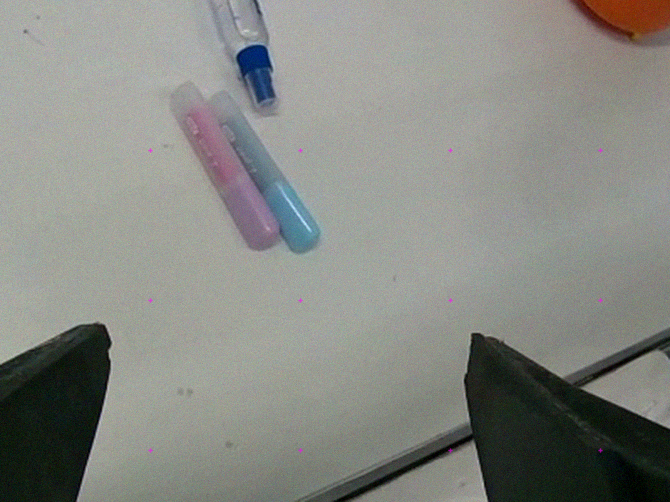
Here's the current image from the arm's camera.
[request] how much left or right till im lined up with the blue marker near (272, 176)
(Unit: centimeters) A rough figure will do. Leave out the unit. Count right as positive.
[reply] -2
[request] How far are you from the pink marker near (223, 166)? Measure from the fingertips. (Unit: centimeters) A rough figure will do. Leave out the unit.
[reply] 29
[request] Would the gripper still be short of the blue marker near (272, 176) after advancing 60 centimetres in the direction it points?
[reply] No.
